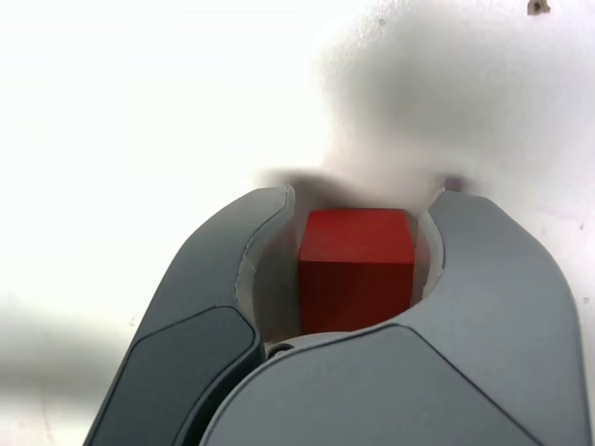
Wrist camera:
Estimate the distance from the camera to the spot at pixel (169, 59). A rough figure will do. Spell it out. one hundred forty-five millimetres
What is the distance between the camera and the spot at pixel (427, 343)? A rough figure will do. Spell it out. sixty millimetres
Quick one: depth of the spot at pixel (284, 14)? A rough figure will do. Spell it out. one hundred thirty millimetres
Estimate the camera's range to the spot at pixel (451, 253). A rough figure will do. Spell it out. seventy-nine millimetres
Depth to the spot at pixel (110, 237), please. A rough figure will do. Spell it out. one hundred ninety-four millimetres
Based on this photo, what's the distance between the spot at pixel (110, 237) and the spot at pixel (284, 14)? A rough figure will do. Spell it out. one hundred forty-two millimetres
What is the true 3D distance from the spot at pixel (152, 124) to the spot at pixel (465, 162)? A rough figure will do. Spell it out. one hundred thirty-three millimetres
